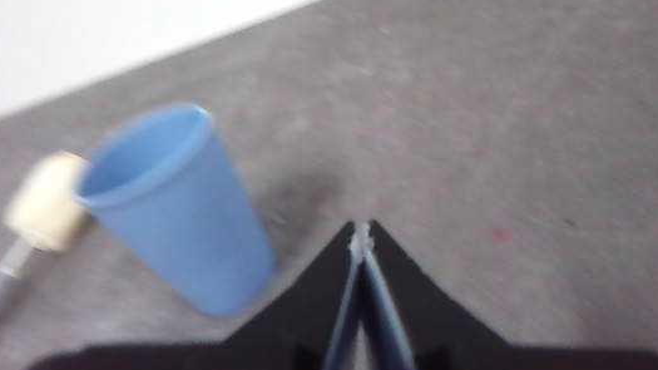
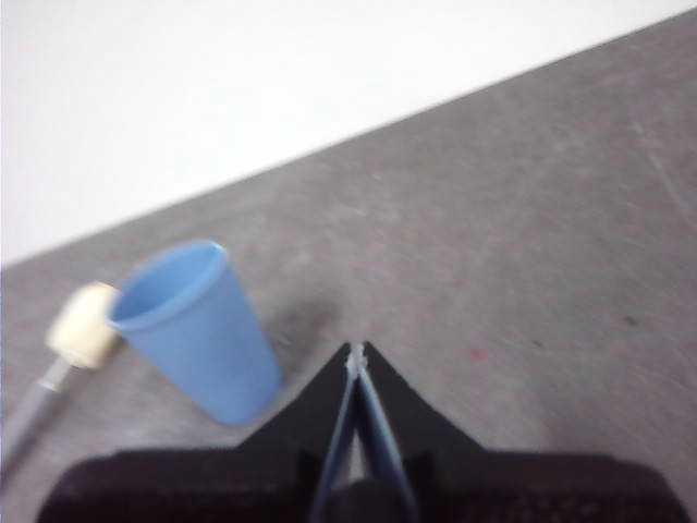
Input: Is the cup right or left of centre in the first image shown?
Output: left
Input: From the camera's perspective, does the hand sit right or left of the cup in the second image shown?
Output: right
